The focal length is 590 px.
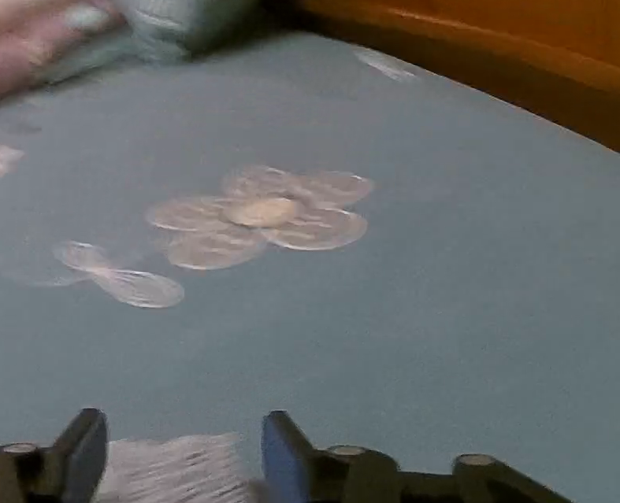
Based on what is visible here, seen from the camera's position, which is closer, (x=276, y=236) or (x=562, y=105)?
(x=276, y=236)

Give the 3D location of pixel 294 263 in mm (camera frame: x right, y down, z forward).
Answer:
(-9, 7, 349)

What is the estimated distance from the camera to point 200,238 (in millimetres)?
384

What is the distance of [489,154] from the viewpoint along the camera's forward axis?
448 millimetres

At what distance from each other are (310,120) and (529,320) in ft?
1.06

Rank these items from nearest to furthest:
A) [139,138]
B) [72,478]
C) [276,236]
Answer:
[72,478] < [276,236] < [139,138]

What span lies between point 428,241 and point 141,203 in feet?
0.73

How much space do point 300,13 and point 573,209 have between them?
23.49 inches

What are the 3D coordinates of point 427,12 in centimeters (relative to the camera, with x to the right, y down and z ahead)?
(14.1, -26.6, 61.4)

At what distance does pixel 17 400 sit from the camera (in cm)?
26.6

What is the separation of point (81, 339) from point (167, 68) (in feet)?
1.85

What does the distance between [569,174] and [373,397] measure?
0.26 m

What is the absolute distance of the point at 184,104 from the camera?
63.2 centimetres

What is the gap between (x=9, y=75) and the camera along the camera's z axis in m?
0.79

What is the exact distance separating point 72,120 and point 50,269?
346mm

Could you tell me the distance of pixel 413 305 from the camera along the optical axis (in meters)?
0.31

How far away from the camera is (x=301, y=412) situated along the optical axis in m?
0.25

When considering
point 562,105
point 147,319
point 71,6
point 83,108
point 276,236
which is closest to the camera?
point 147,319

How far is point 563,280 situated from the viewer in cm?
30.9

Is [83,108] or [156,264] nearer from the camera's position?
[156,264]

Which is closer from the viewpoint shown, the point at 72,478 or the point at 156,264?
the point at 72,478

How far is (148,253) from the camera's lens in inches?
14.75

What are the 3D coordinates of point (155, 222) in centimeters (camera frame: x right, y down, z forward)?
(-11.1, -2.2, 41.1)
